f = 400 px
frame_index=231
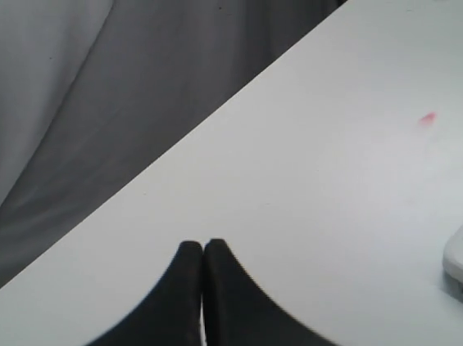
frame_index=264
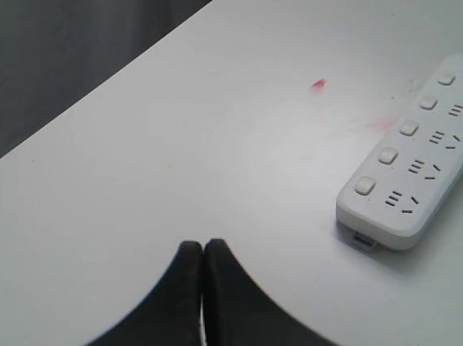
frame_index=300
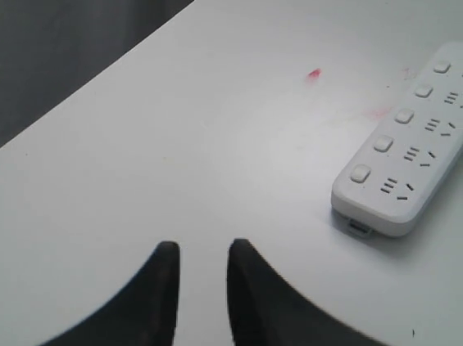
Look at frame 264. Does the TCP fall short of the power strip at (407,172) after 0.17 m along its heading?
yep

